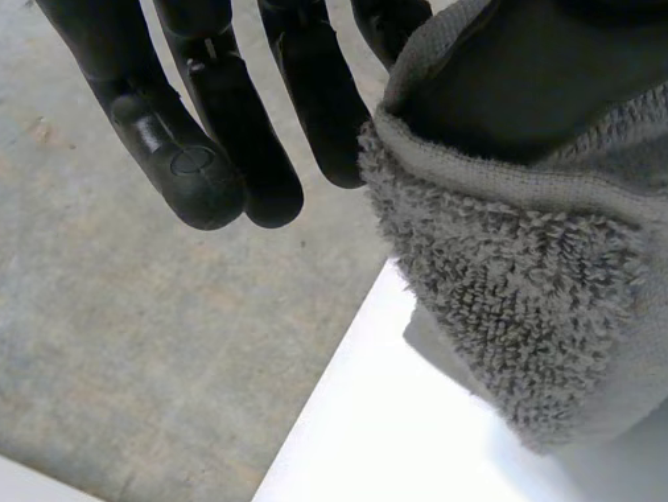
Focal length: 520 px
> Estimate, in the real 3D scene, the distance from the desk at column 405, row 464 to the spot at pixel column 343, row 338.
~27.4 cm.
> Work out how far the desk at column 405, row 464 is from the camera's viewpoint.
~35.7 cm.
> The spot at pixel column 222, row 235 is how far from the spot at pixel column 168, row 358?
~15.2 cm.
